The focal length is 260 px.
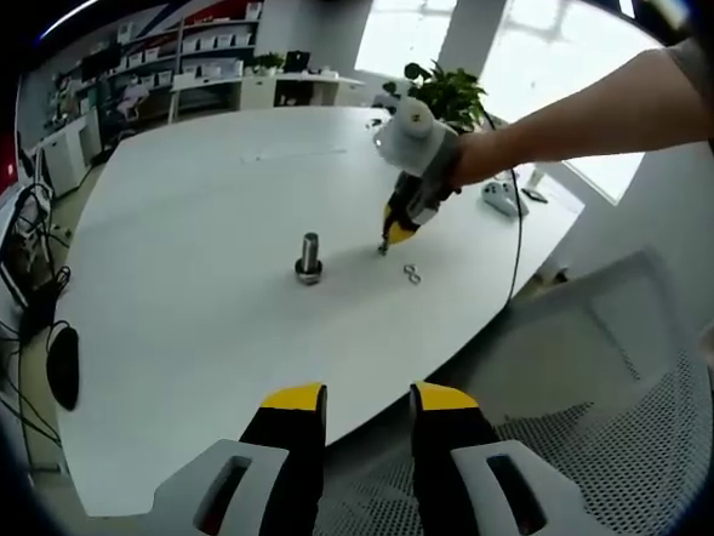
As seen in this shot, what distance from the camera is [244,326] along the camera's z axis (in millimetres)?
274

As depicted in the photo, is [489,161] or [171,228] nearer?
[489,161]

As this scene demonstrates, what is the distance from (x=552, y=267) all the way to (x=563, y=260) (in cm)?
13.5

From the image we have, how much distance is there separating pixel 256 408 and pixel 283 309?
0.407ft

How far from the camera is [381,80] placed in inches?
133.60

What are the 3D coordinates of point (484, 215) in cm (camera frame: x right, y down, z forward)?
(32.4, -13.6, 59.2)

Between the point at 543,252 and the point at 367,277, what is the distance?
1.655 feet

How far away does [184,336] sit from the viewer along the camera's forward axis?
0.24 metres

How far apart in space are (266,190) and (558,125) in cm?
49.2

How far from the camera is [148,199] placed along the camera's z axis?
0.40m

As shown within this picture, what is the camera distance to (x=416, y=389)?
95 millimetres

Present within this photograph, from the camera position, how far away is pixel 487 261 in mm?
452

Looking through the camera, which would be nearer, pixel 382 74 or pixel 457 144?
pixel 457 144

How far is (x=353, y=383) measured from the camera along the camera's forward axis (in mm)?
254

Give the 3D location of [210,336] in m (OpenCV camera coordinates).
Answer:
(-0.169, 0.078, 0.254)

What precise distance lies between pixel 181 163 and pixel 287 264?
19.03 inches

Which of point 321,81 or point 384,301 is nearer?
point 384,301

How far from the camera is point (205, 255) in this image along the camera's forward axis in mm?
334

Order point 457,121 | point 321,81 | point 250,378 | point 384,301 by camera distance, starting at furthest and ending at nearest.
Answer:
point 321,81
point 457,121
point 384,301
point 250,378

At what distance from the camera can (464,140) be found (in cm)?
25.8

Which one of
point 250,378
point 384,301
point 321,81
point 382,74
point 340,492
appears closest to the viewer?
point 340,492

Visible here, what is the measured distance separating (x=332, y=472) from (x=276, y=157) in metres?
0.65

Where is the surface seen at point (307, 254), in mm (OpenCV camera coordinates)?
(-60, -17, 306)
